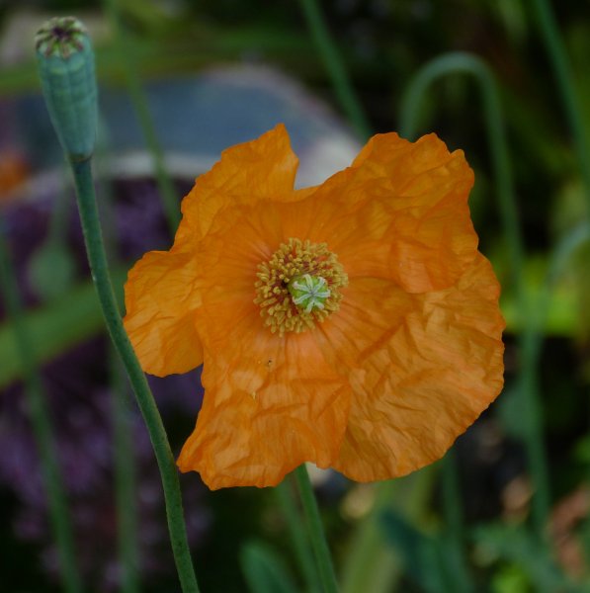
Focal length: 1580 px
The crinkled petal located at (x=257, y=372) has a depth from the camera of 9.9 inches.
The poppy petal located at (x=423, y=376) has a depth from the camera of 9.8 inches.
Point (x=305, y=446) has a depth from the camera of 9.3 inches.
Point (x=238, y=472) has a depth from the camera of 9.0 inches.
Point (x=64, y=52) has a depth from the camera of 7.3 inches.
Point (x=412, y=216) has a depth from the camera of 9.9 inches.
